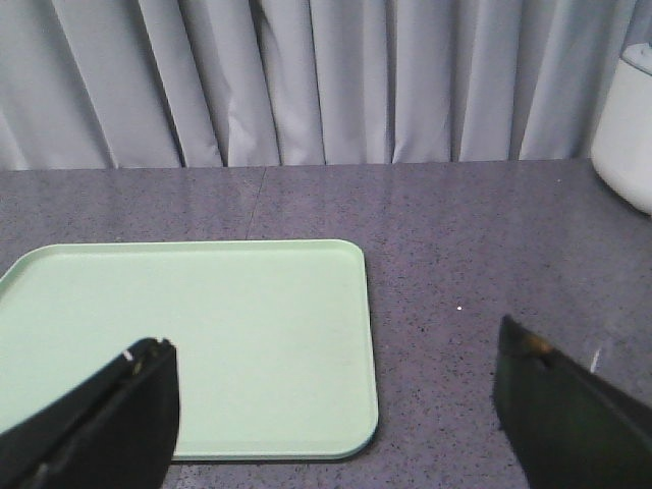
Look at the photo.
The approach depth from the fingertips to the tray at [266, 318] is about 315 millimetres.
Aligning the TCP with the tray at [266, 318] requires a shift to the left.
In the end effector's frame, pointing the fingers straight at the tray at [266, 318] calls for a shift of 59 millimetres left and 170 millimetres down.
